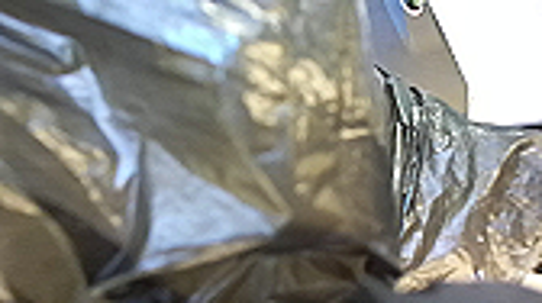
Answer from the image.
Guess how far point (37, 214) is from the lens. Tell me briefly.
Maybe 3.5 in.
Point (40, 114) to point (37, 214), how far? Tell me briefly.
Around 1.2 in, point to point.
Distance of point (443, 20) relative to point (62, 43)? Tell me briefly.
About 26.7 in.
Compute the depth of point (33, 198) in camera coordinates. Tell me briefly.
3.4 in from the camera.
